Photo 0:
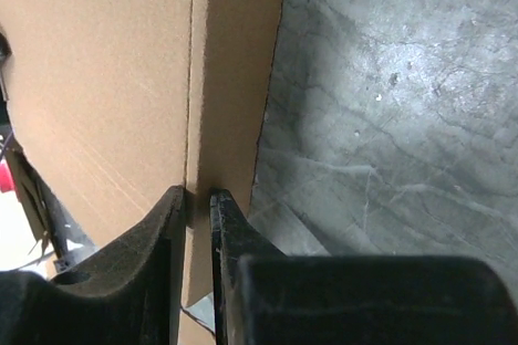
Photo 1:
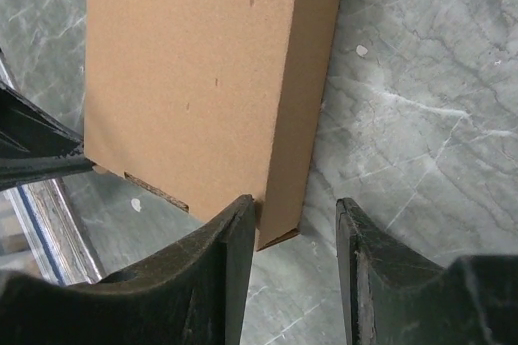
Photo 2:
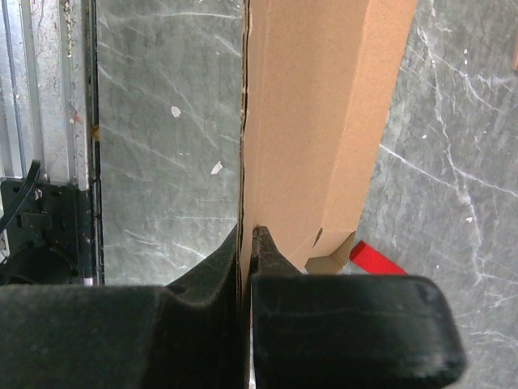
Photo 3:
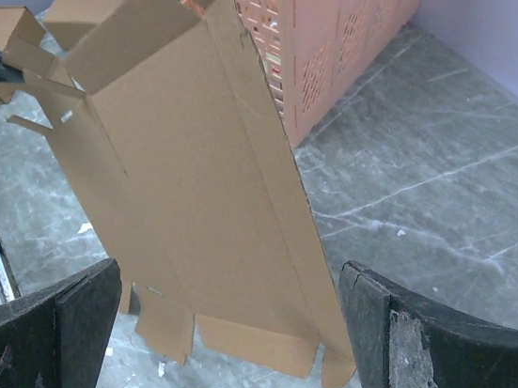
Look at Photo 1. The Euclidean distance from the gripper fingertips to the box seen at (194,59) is 0.071 m.
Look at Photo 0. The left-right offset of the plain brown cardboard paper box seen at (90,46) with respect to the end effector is 0.046 m left.
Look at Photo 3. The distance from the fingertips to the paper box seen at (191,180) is 0.099 m.
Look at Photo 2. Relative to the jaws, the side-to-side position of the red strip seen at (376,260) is 0.144 m right.
